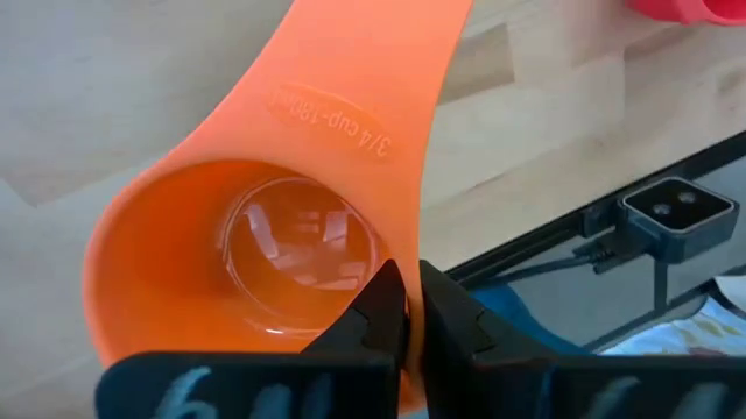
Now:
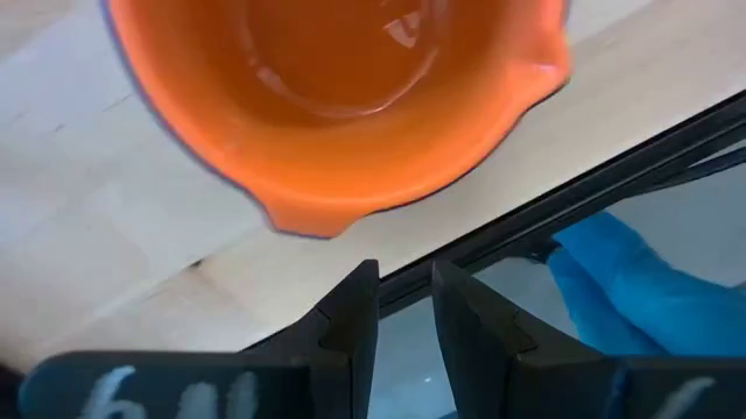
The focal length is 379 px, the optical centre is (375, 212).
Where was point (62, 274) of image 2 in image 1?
[42, 336]
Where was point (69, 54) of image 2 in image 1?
[96, 198]
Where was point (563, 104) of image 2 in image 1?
hidden
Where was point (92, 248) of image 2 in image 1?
[74, 318]
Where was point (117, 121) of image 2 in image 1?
hidden
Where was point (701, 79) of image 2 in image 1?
[487, 233]
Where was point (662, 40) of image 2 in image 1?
[463, 212]
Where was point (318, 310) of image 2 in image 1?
on the gripper
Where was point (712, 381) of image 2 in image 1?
on the gripper
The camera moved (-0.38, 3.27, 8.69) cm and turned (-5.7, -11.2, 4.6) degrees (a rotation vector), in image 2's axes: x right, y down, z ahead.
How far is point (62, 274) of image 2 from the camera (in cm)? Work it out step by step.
Same point in image 1: (42, 336)
Lens distortion: small
With the camera's turn undone = (42, 336) rotated by (5.7, 11.2, -4.6) degrees = (169, 302)
Shift in x = 169 - 62 = 107 px
Pixels from centre = 169 - 375 = -206 px
Depth = (focal length * move right - pixels from centre * move ahead) / shift = (379 * (-0.38) - (-206) * 8.69) / 107 = (-144.02 - (-1790.14)) / 107 = 1646.12 / 107 = 15.4 cm
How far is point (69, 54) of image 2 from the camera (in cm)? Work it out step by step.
Same point in image 1: (96, 198)
Lens distortion: small
With the camera's turn undone = (96, 198) rotated by (5.7, 11.2, -4.6) degrees = (194, 181)
Shift in y = 181 - 54 = 127 px
Pixels from centre = 181 - 212 = -31 px
Depth = (focal length * move down - pixels from centre * move ahead) / shift = (379 * 3.27 - (-31) * 8.69) / 127 = (1239.33 - (-269.39)) / 127 = 1508.72 / 127 = 11.9 cm
